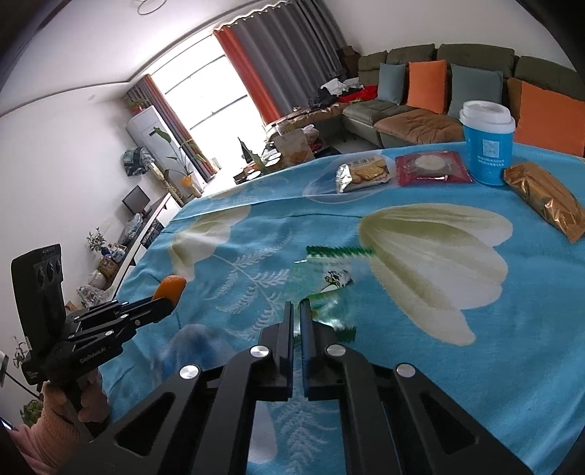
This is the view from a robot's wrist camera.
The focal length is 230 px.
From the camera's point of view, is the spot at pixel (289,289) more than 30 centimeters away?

No.

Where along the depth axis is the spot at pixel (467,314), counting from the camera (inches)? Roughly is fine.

It's about 4 inches away.

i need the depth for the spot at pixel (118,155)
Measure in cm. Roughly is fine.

212 centimeters.

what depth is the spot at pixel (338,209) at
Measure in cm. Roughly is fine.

It's about 21 centimeters away.

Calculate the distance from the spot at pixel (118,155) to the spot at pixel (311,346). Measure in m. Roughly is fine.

Close to 3.42 meters.

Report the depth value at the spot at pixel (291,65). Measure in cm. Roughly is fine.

Roughly 249 centimeters.

